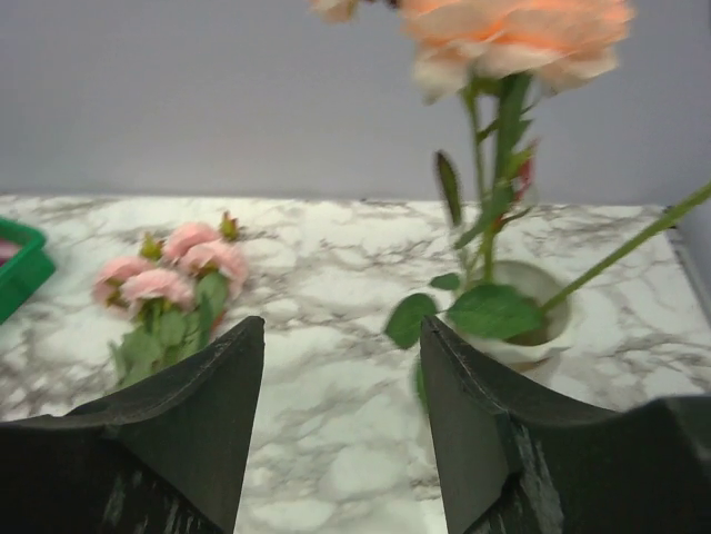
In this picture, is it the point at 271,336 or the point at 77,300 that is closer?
the point at 271,336

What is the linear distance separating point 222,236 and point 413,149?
281 mm

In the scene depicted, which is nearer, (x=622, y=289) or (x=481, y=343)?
(x=481, y=343)

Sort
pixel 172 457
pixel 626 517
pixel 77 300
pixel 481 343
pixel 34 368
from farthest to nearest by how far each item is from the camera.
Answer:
pixel 77 300 > pixel 34 368 > pixel 481 343 > pixel 172 457 > pixel 626 517

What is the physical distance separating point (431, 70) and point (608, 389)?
420mm

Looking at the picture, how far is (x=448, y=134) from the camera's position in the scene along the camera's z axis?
1.836 ft

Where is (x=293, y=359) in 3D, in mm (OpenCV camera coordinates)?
(-73, 101, 490)

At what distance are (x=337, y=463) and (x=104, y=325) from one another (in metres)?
0.33

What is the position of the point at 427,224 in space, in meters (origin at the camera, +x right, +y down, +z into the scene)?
(0.096, -0.063, 0.611)

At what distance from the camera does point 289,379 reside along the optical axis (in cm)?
47.5

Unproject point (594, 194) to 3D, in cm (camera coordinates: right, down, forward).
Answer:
(33.7, -10.7, 61.6)

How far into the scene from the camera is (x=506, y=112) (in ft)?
0.60

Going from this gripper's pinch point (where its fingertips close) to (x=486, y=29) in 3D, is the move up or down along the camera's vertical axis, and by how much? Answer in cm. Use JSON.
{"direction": "up", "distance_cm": 10.4}

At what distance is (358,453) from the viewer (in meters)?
0.42

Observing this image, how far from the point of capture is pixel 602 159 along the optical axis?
57.2 cm

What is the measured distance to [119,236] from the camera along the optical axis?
0.62 m

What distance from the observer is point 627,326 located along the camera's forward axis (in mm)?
494

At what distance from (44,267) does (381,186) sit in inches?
18.33

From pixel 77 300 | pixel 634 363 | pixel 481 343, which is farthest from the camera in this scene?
pixel 77 300

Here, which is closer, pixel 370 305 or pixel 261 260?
pixel 370 305

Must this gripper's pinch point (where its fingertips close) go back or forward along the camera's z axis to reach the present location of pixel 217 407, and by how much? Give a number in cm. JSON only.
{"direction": "back", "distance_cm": 5.0}

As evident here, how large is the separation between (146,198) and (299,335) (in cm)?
35.9

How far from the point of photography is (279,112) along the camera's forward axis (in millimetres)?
552

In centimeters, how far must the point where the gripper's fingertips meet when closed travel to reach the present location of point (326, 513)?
31.7

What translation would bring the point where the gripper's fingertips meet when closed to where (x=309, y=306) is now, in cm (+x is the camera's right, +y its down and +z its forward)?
(-5.4, 2.6, 38.5)

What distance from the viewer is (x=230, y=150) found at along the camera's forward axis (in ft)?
1.98

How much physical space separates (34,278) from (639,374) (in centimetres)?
73.2
